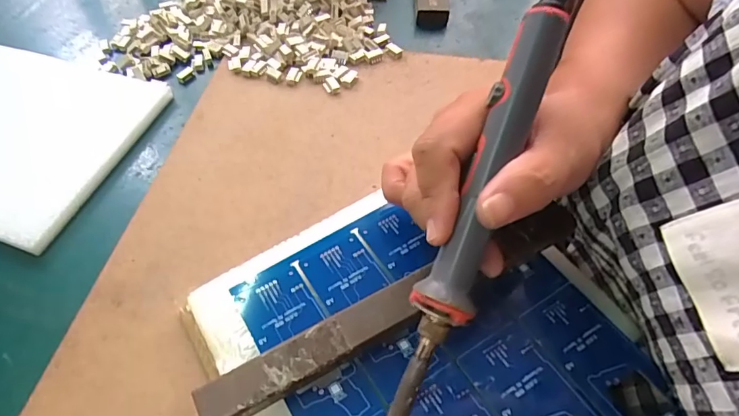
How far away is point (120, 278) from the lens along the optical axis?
0.28m

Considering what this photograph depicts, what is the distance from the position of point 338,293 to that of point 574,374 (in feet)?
0.40

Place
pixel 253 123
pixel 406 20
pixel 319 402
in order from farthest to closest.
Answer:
pixel 406 20, pixel 253 123, pixel 319 402

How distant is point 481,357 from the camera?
0.794ft

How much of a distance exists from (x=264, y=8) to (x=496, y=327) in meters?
0.34

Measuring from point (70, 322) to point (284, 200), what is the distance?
154 mm

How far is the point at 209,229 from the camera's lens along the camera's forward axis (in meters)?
0.30

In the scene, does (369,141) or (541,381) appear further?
(369,141)

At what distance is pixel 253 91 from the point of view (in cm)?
38.5

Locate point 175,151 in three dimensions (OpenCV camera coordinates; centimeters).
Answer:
(-15.1, -4.5, 34.2)

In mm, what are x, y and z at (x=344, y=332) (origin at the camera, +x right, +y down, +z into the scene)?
(-13, 61, 229)

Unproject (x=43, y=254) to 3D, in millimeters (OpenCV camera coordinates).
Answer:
(-220, 31, 290)

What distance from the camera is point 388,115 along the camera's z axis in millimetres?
372

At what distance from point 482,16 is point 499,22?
17 millimetres

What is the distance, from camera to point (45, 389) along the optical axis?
0.784ft

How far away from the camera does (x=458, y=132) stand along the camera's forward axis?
7.97 inches

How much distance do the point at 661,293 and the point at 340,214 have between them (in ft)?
0.55

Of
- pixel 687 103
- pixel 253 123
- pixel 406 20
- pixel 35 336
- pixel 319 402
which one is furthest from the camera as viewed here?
pixel 406 20

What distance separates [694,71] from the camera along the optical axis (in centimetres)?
20.1

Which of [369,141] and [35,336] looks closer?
[35,336]

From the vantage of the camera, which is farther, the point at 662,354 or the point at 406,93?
the point at 406,93

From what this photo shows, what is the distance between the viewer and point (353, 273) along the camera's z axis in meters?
0.27

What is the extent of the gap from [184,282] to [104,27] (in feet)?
1.01
